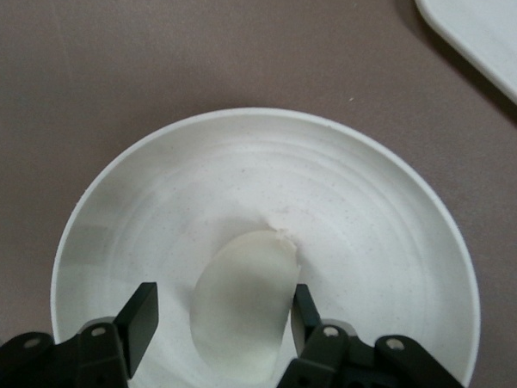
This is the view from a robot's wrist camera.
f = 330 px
Could you estimate how far the plate near 218,176 is from the camera? Round it. Answer: Roughly 16 cm.
In the image seen by the wrist camera, must the arm shift upward or downward to aim at the plate near 218,176? Answer: That's a move up.
